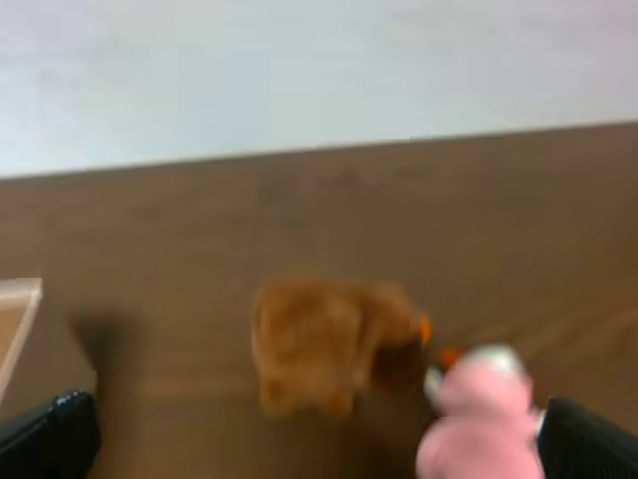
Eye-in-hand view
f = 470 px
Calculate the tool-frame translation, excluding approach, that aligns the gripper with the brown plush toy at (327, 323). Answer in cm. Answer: 0.8 cm to the right, 8.6 cm down
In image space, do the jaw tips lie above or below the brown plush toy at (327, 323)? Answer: below
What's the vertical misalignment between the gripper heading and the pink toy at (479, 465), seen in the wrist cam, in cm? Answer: 13.5 cm down
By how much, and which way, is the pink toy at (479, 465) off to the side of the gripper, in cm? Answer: 8.9 cm to the right
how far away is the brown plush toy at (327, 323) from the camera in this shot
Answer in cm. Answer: 29.1 cm
